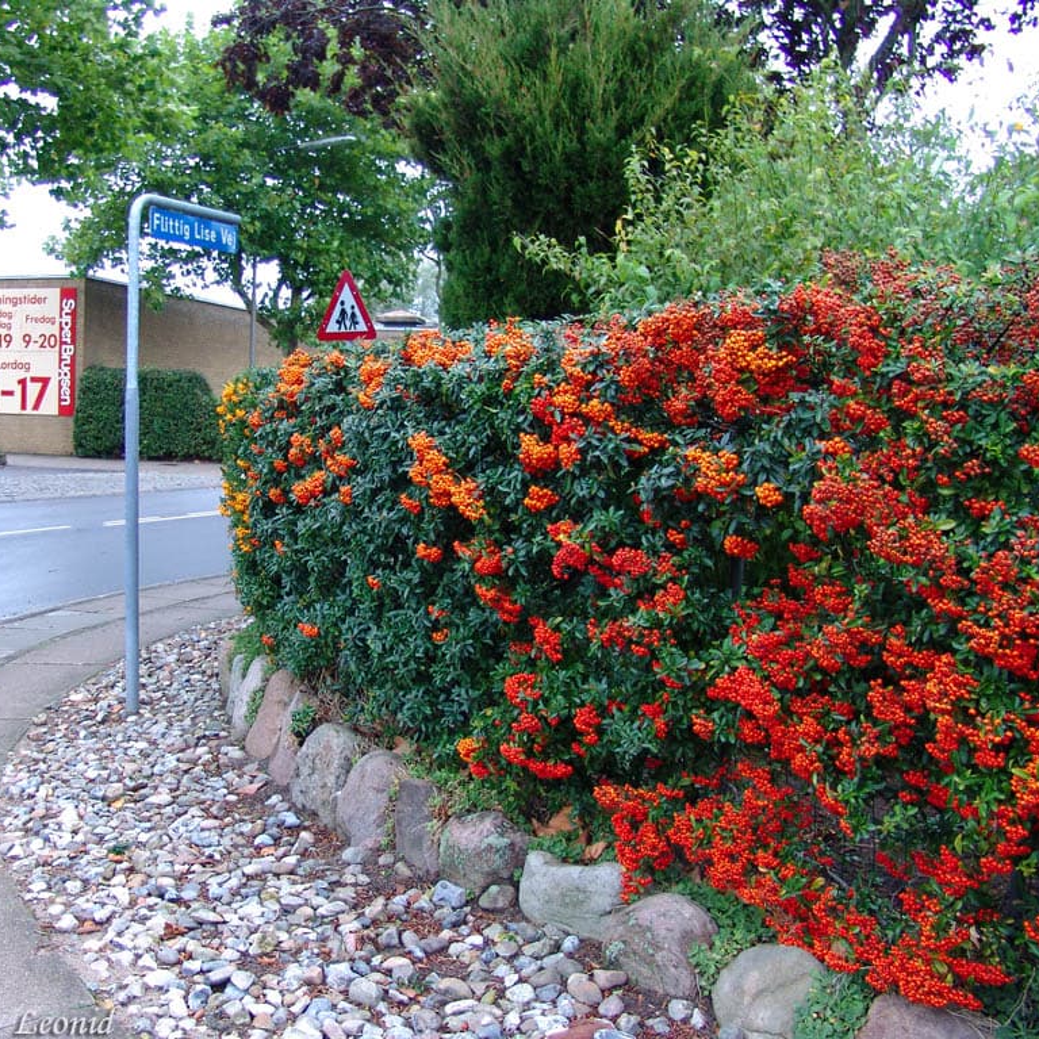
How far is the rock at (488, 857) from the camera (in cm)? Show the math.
Opposite edges: (438, 852), (526, 852)
Actual size: about 30.7 cm
Size in the image = 526 - 438 = 88 px
Focal length: about 1190 px
Distance = focal length * actual size / size in the image = 1190 * 30.7 / 88 = 415.1 cm
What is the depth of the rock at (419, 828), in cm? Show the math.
Opposite edges: (417, 778), (417, 874)
Actual size: about 35.6 cm
Size in the image = 874 - 778 = 96 px
Distance = focal length * actual size / size in the image = 1190 * 35.6 / 96 = 441.3 cm
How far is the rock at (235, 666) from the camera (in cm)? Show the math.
Opposite edges: (246, 647), (221, 694)
Actual size: about 31.2 cm
Size in the image = sqrt((246 - 221)^2 + (694 - 647)^2) = 53 px
Distance = focal length * actual size / size in the image = 1190 * 31.2 / 53 = 700.5 cm
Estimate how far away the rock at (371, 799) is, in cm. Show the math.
Opposite edges: (386, 750), (351, 846)
Actual size: about 40.7 cm
Size in the image = sqrt((386 - 351)^2 + (846 - 750)^2) = 102 px
Distance = focal length * actual size / size in the image = 1190 * 40.7 / 102 = 474.8 cm
